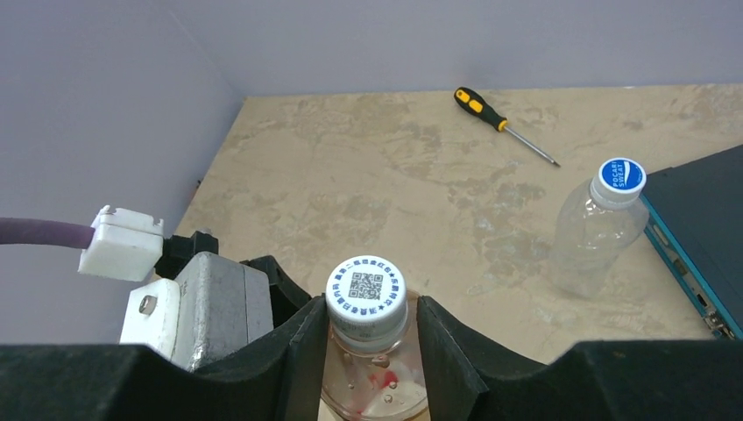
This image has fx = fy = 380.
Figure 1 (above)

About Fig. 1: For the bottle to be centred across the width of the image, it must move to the left.
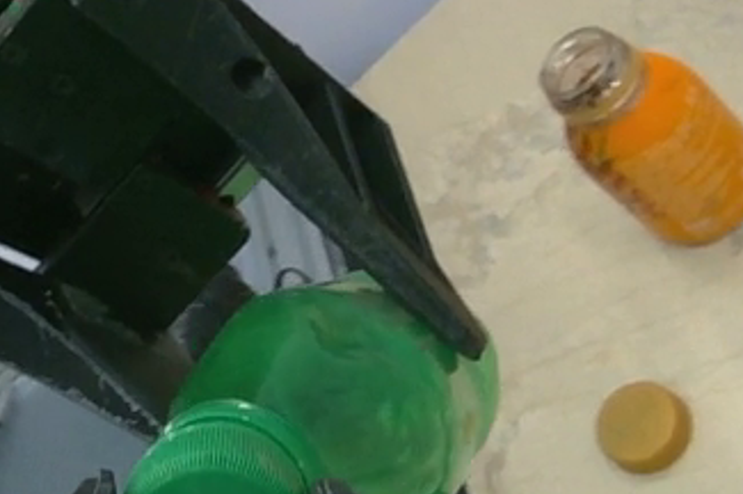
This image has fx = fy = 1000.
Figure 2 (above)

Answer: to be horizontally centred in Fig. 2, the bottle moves left.
